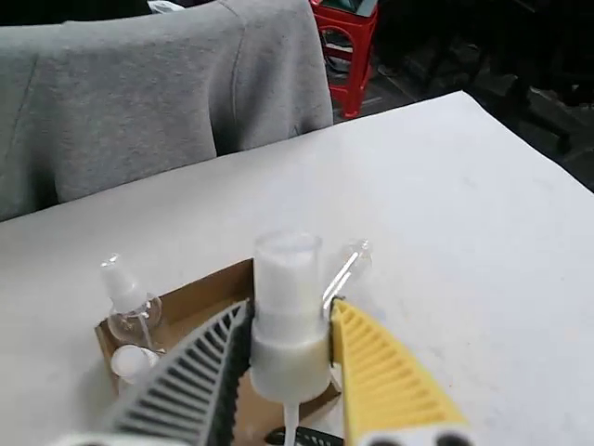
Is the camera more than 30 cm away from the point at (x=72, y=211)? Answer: yes
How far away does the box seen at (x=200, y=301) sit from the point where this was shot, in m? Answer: 0.433 m
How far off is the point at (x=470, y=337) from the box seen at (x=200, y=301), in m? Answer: 0.282 m
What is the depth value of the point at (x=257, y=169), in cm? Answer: 57.5 cm
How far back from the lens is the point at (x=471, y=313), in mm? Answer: 453 mm
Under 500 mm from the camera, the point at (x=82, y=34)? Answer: yes
